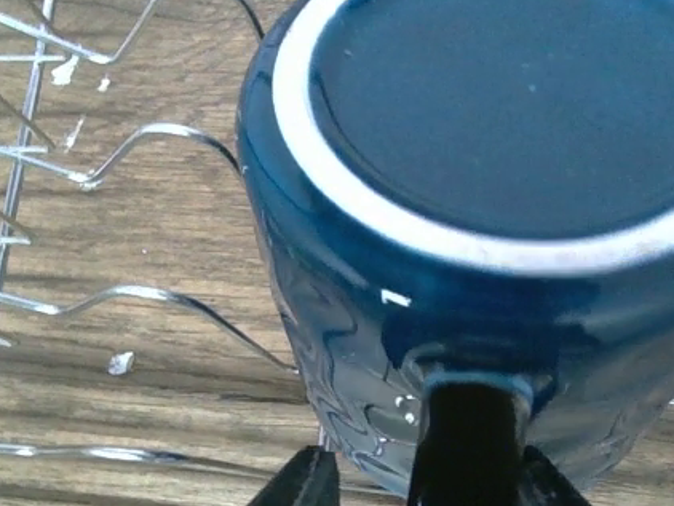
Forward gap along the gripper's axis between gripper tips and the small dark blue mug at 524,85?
About 18 mm along the axis.

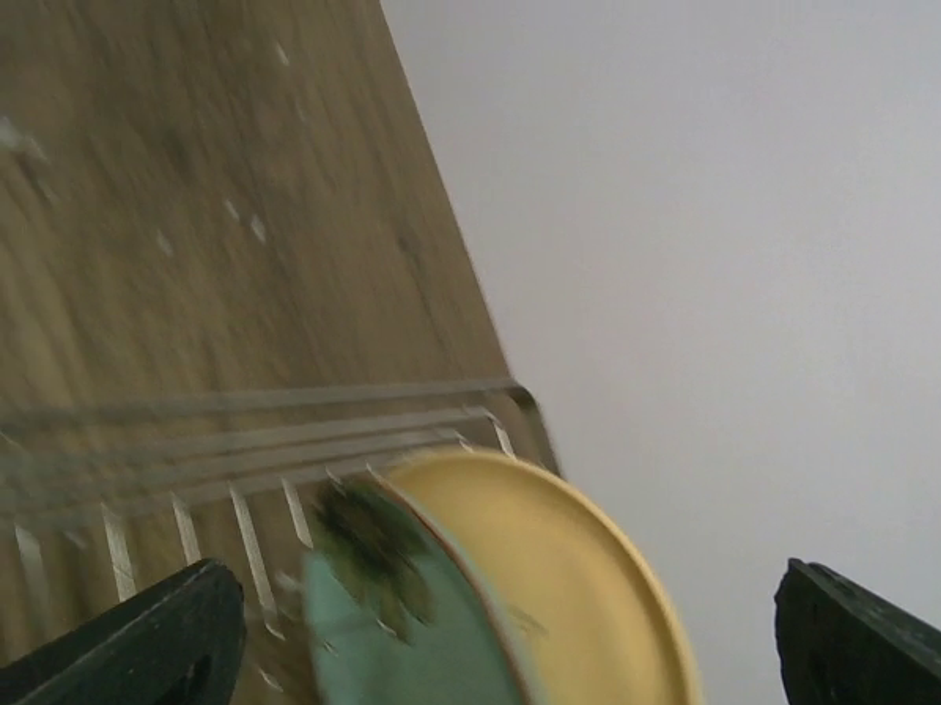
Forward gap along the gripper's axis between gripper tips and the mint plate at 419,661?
About 108 mm along the axis.

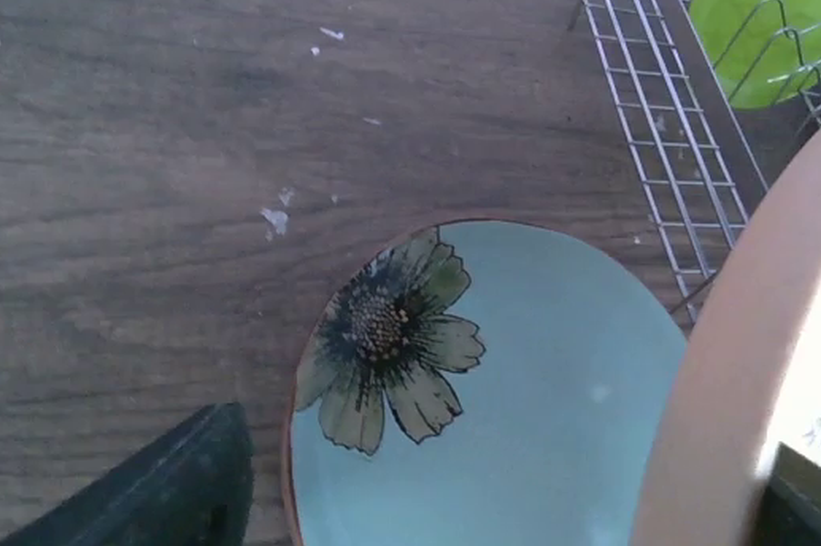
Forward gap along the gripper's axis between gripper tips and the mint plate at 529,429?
About 134 mm along the axis.

